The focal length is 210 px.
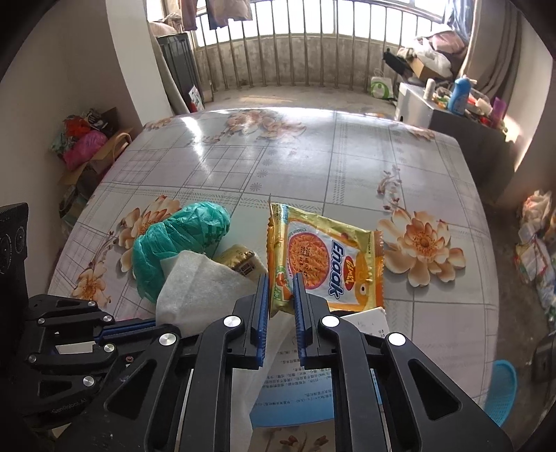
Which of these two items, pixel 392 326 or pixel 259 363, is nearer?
pixel 259 363

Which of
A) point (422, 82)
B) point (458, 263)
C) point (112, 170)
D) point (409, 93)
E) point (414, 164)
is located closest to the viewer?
point (458, 263)

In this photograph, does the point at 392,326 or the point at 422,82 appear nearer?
the point at 392,326

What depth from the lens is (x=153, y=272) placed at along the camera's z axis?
0.463 ft

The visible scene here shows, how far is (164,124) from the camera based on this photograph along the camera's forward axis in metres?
0.404

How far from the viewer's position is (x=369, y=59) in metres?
1.441

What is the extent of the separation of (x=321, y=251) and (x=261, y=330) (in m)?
0.075

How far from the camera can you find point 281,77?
71.34 inches

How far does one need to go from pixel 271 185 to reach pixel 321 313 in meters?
0.185

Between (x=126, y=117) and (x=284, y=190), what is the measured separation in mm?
1236

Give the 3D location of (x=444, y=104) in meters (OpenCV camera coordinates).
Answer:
(0.691, -0.540, 0.607)

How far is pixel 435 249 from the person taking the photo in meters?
0.180

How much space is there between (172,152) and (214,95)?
7.084 feet

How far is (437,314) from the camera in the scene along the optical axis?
14.3cm

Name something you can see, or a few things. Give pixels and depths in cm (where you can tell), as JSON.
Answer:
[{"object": "blue basket", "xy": [500, 389]}, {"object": "small gold wrapper", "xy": [240, 259]}, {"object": "yellow Enaak noodle packet", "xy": [330, 257], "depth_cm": 13.7}, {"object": "blue-and-white leaflet box", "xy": [295, 393]}, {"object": "grey cabinet", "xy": [452, 122], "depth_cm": 60.9}]

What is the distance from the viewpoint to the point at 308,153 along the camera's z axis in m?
0.275

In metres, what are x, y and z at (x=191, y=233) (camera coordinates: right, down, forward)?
(-0.074, 0.003, 0.163)

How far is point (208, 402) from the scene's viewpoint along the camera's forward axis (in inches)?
1.52
